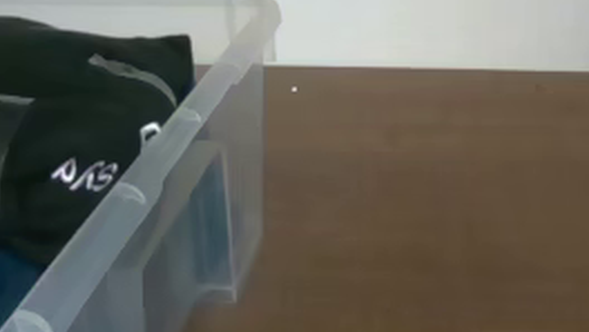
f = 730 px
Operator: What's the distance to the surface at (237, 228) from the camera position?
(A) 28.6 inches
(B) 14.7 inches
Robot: B
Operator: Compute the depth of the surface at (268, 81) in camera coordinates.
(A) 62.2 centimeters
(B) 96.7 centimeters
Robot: A
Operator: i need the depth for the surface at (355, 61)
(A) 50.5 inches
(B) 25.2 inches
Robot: B
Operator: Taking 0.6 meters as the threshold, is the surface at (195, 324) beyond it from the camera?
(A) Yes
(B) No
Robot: B
